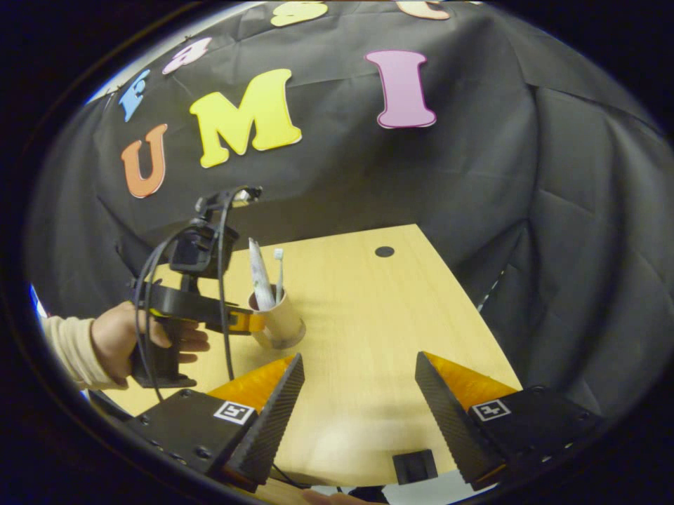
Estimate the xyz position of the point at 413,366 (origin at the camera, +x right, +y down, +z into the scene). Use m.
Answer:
(0.115, 0.203, 0.294)

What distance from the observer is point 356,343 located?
36.0cm

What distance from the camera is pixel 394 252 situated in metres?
0.580

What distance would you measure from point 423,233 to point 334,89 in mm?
552

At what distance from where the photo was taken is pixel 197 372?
1.128ft

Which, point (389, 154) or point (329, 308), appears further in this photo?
point (389, 154)

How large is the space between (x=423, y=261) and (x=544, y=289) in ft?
1.516

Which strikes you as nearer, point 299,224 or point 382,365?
point 382,365

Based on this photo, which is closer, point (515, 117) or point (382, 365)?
point (382, 365)

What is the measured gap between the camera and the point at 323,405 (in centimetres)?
26.2

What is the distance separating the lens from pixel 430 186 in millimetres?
593

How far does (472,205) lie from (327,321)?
56.7 cm

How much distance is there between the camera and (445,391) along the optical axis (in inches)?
3.15

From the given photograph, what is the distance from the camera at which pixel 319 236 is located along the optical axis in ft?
2.395

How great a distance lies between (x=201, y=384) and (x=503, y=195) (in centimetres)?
96.6

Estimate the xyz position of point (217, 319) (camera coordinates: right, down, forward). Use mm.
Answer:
(-128, 78, 204)

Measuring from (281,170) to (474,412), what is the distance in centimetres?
68.6

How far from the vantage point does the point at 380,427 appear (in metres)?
0.215

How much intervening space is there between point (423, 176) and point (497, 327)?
78.3 centimetres

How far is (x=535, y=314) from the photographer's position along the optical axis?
0.521 m

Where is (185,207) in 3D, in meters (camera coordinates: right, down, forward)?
(-0.539, -0.180, 0.647)
